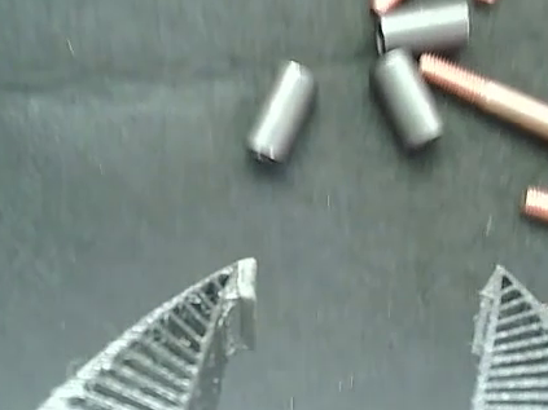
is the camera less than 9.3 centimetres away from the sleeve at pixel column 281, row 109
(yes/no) no
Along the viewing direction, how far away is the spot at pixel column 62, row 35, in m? Around 0.235 metres.
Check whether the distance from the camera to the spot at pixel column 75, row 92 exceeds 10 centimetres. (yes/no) yes
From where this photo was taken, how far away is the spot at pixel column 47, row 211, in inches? Looks like 8.9 inches.
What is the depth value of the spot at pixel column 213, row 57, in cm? It's 23.0 centimetres away.
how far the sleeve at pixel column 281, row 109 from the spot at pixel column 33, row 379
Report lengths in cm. Looks like 13.3 centimetres.
